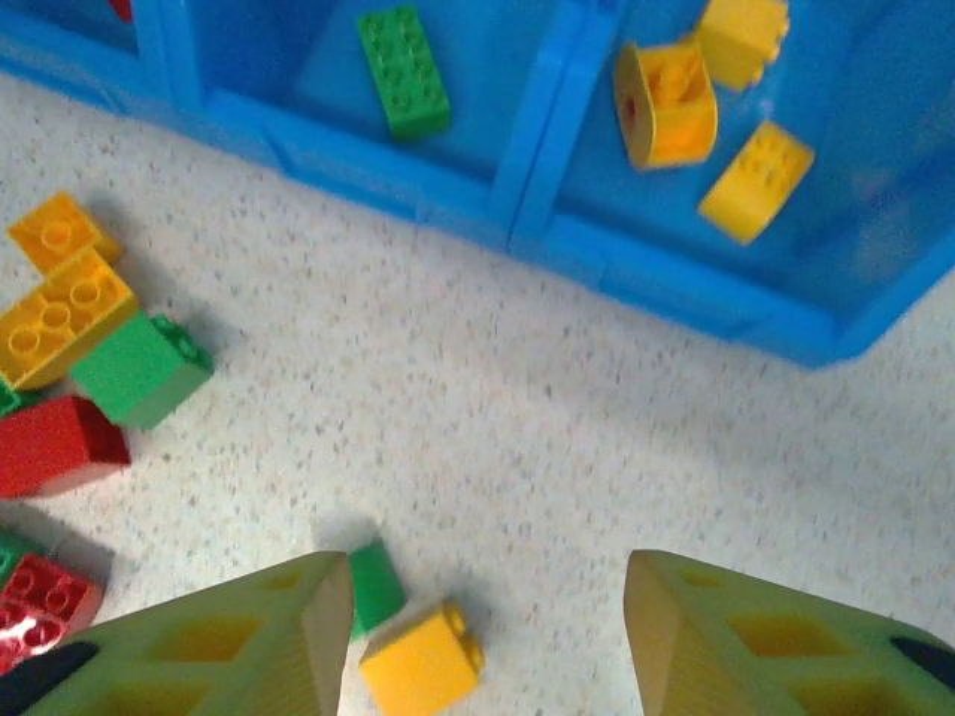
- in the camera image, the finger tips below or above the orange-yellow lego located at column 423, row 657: above
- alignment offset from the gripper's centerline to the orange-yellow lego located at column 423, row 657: left 0.9 in, down 5.2 in
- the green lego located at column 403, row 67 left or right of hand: left
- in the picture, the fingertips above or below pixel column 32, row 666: above
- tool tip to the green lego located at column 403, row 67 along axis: 10.2 in
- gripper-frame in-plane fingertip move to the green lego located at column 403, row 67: left 1.6 in, up 3.0 in
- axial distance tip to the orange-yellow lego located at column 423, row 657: 3.4 in
